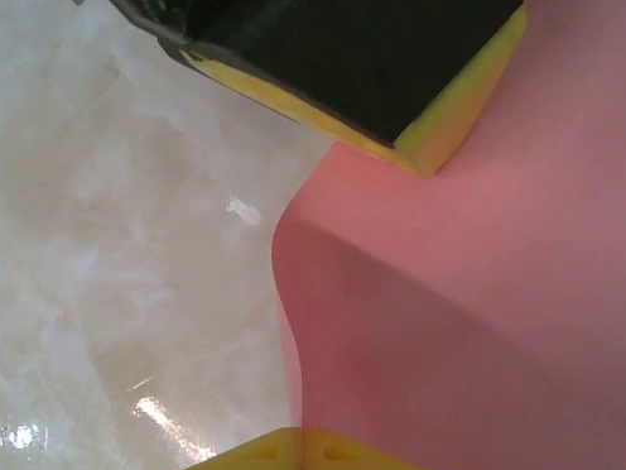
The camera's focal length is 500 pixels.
Estimate depth: the table seen at (49, 210). A rough figure will do.
In this image, the depth of the table seen at (49, 210) is roughly 6 inches.
What is the distance between the camera and point (611, 322)? A rough figure will do.
Looking through the camera, point (611, 322) is about 4 inches away.
Which has the lower depth value, point (465, 461) or point (77, 422)?
Measured from the camera, the closer of point (465, 461) and point (77, 422) is point (465, 461).
When you look at this picture and think about how far things are from the camera, which would you say is nearer, point (143, 96) or point (375, 214)?
Between point (143, 96) and point (375, 214), the one closer to the camera is point (375, 214).
Could you estimate how far point (27, 359) is from the camera? A rough figure will do.
From where the picture was taken, point (27, 359) is about 6 inches away.
Checking: how far is the table seen at (49, 210) from point (77, 422)? A rough figure will do.
Measured in 3D, the distance from the table seen at (49, 210) to point (77, 422) is 3 inches.
So how far away from us is point (33, 58) in this picture? A rough figure will do.
The range from the camera to point (33, 58) is 7 inches.
